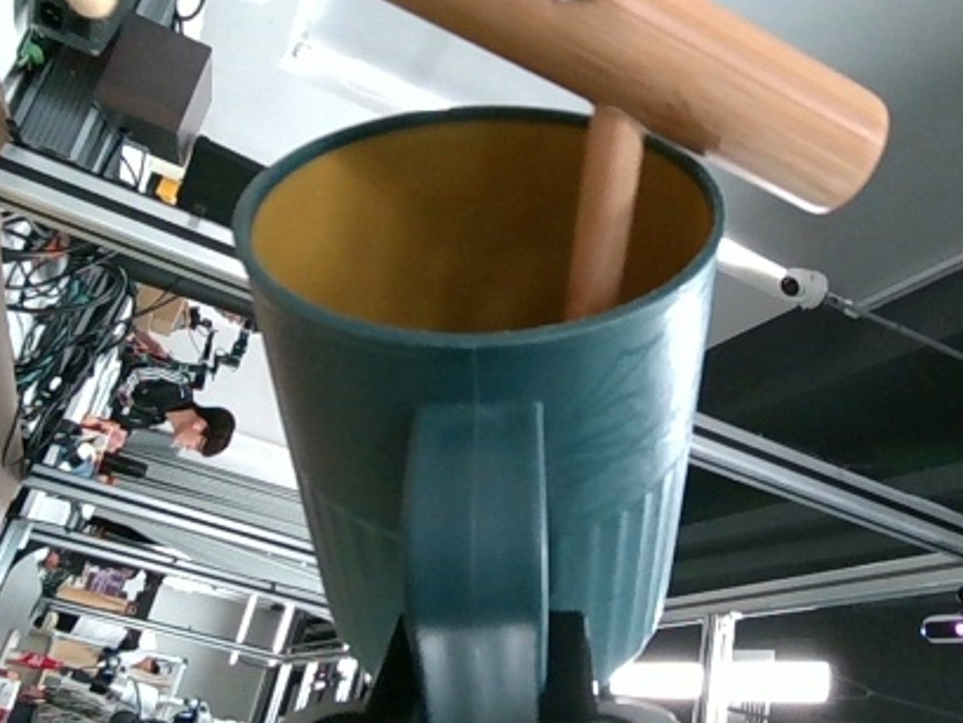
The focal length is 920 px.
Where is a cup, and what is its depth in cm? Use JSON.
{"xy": [490, 446], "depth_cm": 12.1}
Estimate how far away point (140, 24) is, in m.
0.75
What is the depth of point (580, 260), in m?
0.17
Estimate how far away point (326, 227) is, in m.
0.17
